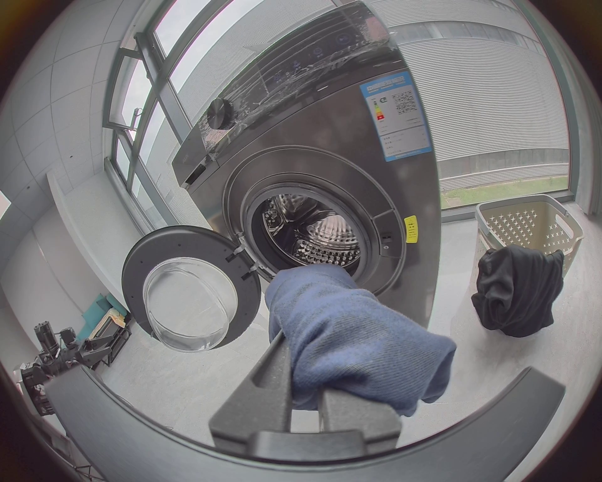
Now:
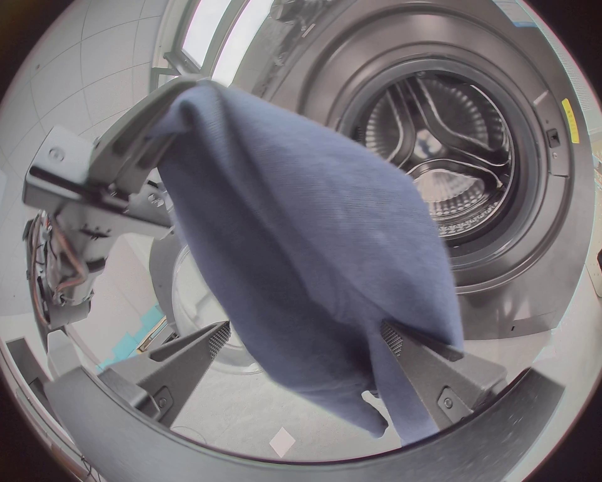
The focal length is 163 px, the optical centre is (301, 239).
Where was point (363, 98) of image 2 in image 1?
[261, 200]
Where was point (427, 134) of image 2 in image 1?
hidden
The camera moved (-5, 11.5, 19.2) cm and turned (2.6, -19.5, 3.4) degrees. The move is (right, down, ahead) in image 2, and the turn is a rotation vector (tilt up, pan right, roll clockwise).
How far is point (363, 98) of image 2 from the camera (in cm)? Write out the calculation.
Same point in image 1: (261, 200)
Lens distortion: too large to triangulate
Depth by eye ≈ 16.0 cm
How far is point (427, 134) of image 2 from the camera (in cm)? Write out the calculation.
Same point in image 1: hidden, so can't triangulate
Depth by eye ≈ 30.9 cm
